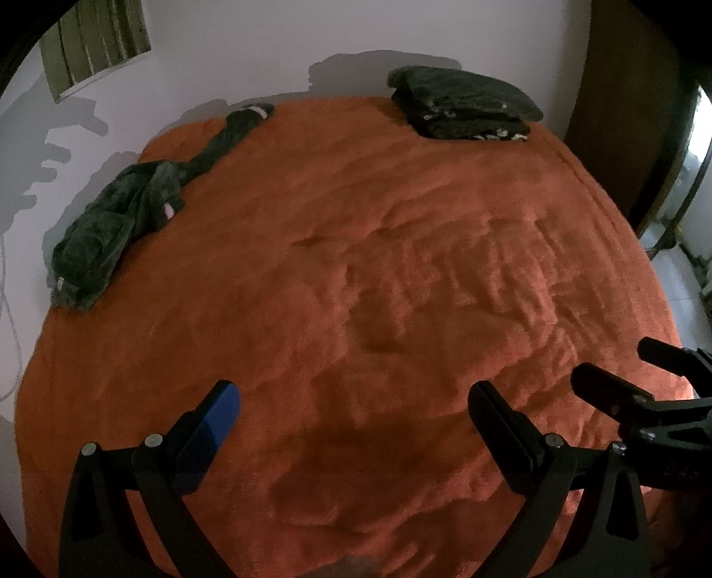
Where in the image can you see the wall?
(232, 58)

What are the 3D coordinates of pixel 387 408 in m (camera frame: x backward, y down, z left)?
(-0.271, 0.114, -0.035)

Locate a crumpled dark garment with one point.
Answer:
(111,227)

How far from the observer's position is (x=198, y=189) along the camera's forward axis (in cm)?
49.8

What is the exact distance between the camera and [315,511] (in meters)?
0.213

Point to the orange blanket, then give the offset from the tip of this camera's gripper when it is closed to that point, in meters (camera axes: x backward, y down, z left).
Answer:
(356,276), offset (-0.233, -0.067, -0.004)

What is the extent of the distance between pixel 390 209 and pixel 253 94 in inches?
37.13

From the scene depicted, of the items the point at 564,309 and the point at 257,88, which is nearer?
the point at 564,309

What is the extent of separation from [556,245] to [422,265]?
0.878 ft

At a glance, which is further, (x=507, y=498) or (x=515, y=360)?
(x=515, y=360)

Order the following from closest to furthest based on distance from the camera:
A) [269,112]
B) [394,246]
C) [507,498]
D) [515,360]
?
1. [507,498]
2. [515,360]
3. [394,246]
4. [269,112]

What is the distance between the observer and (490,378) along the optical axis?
276 millimetres

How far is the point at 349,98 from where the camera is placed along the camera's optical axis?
73.4 centimetres

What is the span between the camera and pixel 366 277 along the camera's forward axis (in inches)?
14.24

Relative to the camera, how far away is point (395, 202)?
43.6 cm

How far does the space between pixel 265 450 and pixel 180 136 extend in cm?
99.3

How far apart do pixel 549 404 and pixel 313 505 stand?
11.26 inches

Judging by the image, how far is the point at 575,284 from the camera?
33.8 cm

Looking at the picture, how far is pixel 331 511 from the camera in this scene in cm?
21.2

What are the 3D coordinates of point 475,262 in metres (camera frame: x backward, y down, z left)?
(-0.365, -0.054, -0.174)
